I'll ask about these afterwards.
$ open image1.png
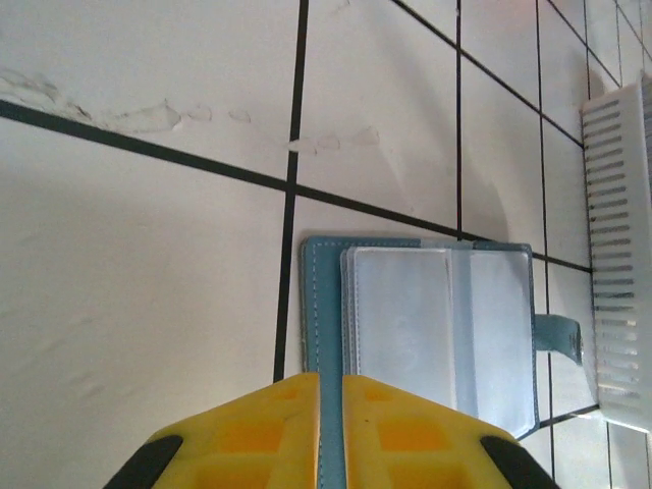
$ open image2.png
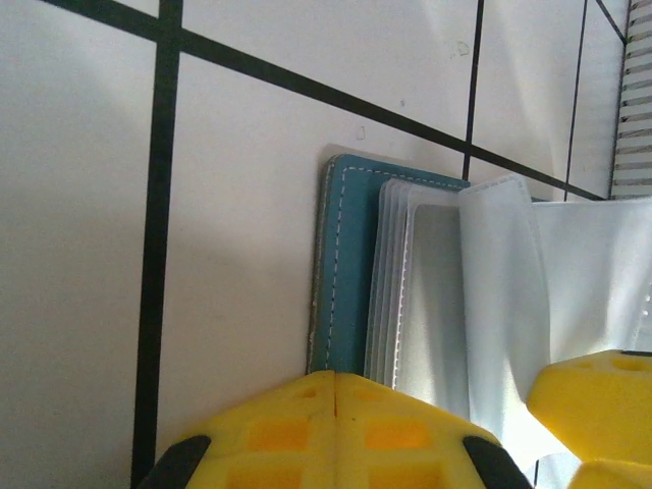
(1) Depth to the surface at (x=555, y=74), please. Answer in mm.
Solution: around 179mm
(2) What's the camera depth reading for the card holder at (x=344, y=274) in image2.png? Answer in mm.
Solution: around 92mm
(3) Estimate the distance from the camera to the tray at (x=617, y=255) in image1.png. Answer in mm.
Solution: around 285mm
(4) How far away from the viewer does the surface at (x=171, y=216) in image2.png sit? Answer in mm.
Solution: around 70mm
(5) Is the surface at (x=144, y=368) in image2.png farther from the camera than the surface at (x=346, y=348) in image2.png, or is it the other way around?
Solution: the surface at (x=346, y=348) in image2.png
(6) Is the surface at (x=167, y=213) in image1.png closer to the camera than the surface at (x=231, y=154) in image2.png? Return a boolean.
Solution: false
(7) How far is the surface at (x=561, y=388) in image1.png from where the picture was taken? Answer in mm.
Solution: around 255mm
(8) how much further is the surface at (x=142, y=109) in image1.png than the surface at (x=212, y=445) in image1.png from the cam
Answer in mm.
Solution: around 44mm
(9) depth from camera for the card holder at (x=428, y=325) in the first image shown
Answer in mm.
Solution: around 160mm
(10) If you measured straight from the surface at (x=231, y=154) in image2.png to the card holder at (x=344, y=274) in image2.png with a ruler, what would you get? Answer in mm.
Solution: around 36mm
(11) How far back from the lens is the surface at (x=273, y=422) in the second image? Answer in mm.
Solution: around 71mm
